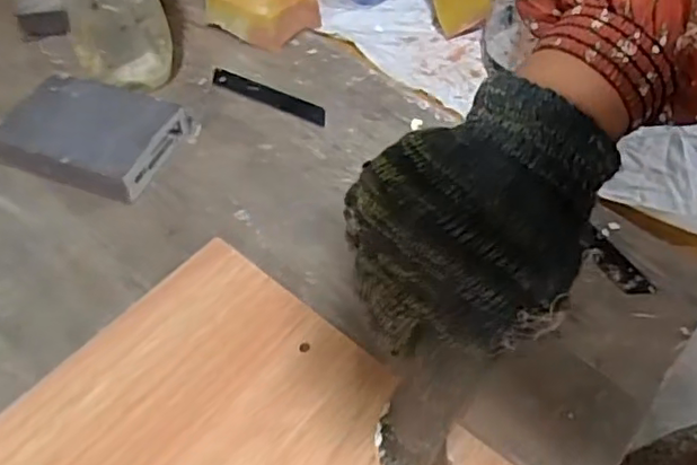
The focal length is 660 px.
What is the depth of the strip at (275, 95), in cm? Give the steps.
Endpoints: (213, 74), (325, 118)
Physical size: about 9.0 cm
Apparent size = sqrt((325 - 213)^2 + (118 - 74)^2) = 120 px
Distance = focal length * physical size / apparent size = 660 * 9.0 / 120 = 49.5 cm
